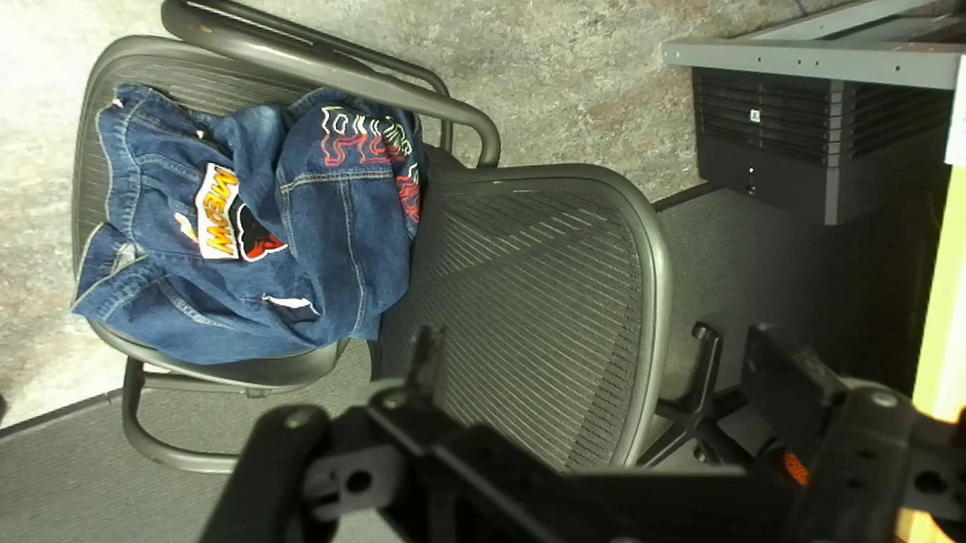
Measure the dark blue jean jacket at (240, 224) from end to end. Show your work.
Actual span ≈ 42.6 cm
Edges: (107, 218), (413, 234)
Span in pixels = sqrt((413 - 107)^2 + (234 - 218)^2) = 306 px
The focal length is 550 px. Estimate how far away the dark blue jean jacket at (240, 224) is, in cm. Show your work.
Distance from the camera = focal length * actual span / span in pixels = 550 * 42.6 / 306 = 76.6 cm
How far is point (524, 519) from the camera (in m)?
0.08
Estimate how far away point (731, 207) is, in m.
1.65
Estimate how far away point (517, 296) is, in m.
0.62
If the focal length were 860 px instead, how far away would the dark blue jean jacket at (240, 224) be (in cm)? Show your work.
Distance from the camera = focal length * actual span / span in pixels = 860 * 42.6 / 306 = 119.7 cm
